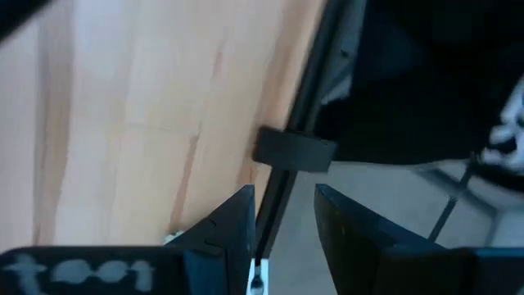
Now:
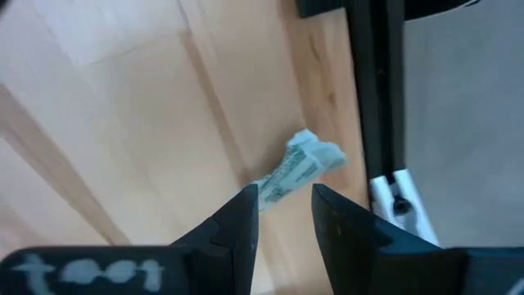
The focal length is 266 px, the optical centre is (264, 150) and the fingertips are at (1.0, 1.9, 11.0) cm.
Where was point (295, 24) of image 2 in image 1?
[248, 160]
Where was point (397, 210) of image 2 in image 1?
[253, 284]
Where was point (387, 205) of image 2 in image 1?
[250, 279]
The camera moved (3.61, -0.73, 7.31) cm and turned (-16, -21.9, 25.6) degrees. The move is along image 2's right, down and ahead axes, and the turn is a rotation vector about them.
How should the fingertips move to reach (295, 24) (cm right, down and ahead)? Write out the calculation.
In image 1: (248, 160)
Lens distortion: small
Without the rotation = (248, 160) rotated by (16, 21.9, -25.6) degrees = (340, 67)
Disparity in x = 340 − 295 = 45 px
Pixels from centre = 340 − 264 = 76 px
Depth = (focal length × move right − pixels from centre × move ahead) ÷ disparity = (266 × 3.61 − 76 × 7.31) ÷ 45 = (960.26 − 555.56) ÷ 45 = 404.7 ÷ 45 = 9.0 cm
Right of the camera = (x − centre x) × depth ÷ focal length = (295 − 264) × 9.0 ÷ 266 = 1.0 cm
Down from the camera = (y − centre y) × depth ÷ focal length = (24 − 150) × 9.0 ÷ 266 = -4.3 cm
Offset = (right, down, depth) − fingertips = (1.0, -4.3, 9.0) − (1.0, 1.9, 11.0) = (0.0, -6.2, -2.0) cm
Would closing now pinch that exact spot? no
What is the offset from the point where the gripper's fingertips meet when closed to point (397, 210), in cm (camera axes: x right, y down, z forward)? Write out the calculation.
In image 1: (253, 284)
Lens distortion: small
Without the rotation = (253, 284) rotated by (16, 21.9, -25.6) degrees = (396, 179)
Disparity in y = 179 − 210 = -31 px
Pixels from centre = 179 − 150 = 29 px
Depth = (focal length × move down − pixels from centre × move ahead) ÷ disparity = (266 × (-0.73) − 29 × 7.31) ÷ (-31) = (-194.18 − 211.99) ÷ (-31) = -406.17 ÷ (-31) = 13.1 cm
Right of the camera = (x − centre x) × depth ÷ focal length = (397 − 264) × 13.1 ÷ 266 = 6.5 cm
Down from the camera = (y − centre y) × depth ÷ focal length = (210 − 150) × 13.1 ÷ 266 = 3.0 cm
Offset = (right, down, depth) − fingertips = (6.5, 3.0, 13.1) − (1.0, 1.9, 11.0) = (5.5, 1.1, 2.1) cm
Would closing now pinch that exact spot? no
